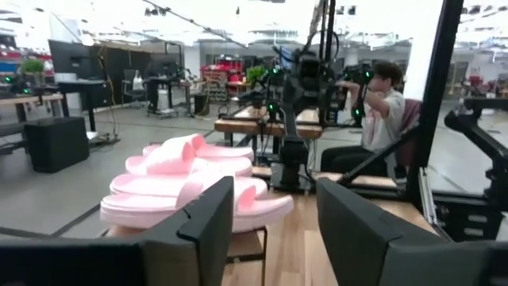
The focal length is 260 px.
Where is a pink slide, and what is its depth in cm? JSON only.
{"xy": [171, 160], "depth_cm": 47.5}
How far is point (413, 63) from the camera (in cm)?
411.5
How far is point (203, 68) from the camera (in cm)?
551.5
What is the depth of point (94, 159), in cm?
359.6
